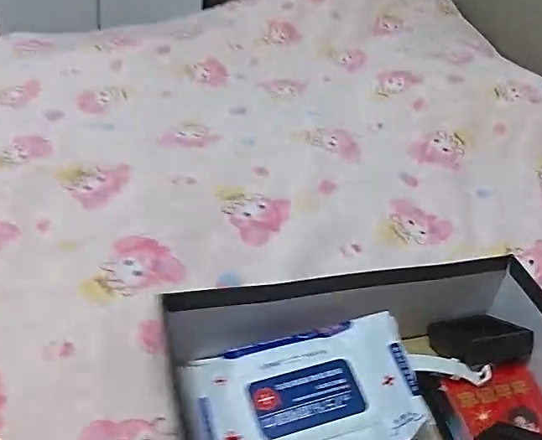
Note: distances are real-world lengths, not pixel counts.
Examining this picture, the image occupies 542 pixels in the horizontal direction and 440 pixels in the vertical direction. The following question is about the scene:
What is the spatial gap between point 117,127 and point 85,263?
282mm

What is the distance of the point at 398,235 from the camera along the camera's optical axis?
1.852ft

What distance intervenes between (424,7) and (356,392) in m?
1.029

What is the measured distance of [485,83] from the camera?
2.530 feet

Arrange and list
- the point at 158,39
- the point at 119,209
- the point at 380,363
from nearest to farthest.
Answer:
the point at 380,363 → the point at 119,209 → the point at 158,39

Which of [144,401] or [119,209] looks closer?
[144,401]

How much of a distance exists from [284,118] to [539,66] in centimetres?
61.8

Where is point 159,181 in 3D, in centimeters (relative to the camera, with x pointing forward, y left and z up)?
(60.2, 13.0, 4.9)

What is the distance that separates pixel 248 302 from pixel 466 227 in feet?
1.098

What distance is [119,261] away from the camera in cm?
48.9

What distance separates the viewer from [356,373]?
1.111ft

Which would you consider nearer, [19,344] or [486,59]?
[19,344]

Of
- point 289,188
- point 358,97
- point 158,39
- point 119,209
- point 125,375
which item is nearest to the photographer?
point 125,375

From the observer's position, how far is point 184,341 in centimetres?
36.1

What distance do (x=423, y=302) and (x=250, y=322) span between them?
0.146 m

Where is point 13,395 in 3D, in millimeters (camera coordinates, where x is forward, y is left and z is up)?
(359, 209, -129)

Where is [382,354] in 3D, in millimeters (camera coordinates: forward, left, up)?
(348, -78, -93)

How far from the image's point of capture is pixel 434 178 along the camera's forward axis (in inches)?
25.77

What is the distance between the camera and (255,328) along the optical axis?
14.57 inches

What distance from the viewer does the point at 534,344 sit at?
0.381m

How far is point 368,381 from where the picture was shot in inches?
13.16

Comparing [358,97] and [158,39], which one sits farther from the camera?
[158,39]

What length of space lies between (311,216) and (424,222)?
0.441ft
